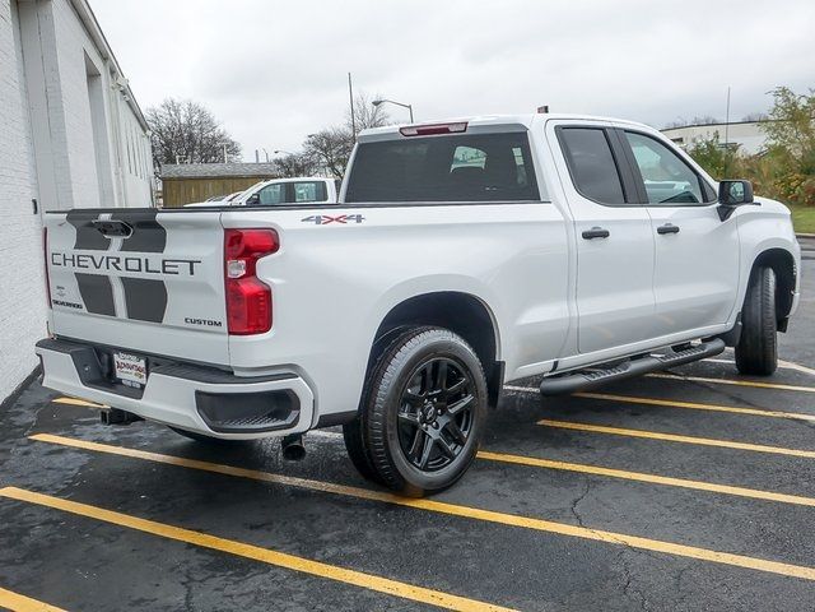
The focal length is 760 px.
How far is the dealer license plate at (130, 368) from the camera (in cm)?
368.9
